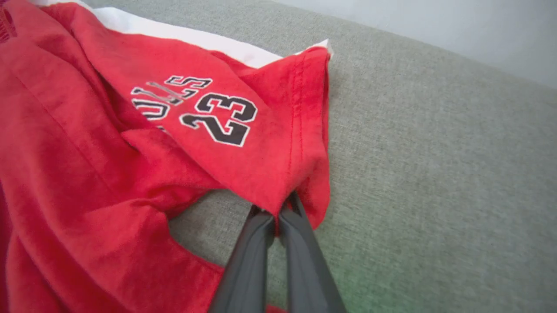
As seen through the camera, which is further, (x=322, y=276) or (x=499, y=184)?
(x=499, y=184)

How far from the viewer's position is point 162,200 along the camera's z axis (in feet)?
0.341

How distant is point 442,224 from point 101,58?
0.228 meters

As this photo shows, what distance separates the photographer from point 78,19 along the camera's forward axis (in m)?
0.156

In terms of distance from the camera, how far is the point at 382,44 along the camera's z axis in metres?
0.201

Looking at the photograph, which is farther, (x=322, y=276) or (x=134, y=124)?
(x=134, y=124)

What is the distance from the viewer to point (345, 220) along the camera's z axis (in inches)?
4.48

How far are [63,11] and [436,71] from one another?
0.319 meters

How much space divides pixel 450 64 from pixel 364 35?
0.084m

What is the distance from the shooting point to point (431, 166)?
133 mm

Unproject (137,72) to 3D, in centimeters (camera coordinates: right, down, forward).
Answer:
(-8.7, -5.2, 13.2)

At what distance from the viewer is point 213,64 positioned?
0.142 metres

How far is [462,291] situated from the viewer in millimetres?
101

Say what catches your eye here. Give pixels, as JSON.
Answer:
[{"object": "lettered leg", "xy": [270, 143]}]

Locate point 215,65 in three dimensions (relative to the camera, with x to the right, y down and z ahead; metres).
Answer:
(-0.041, -0.059, 0.141)

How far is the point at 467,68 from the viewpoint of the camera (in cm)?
19.3

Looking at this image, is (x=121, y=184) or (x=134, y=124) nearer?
(x=121, y=184)

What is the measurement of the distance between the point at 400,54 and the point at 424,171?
123mm
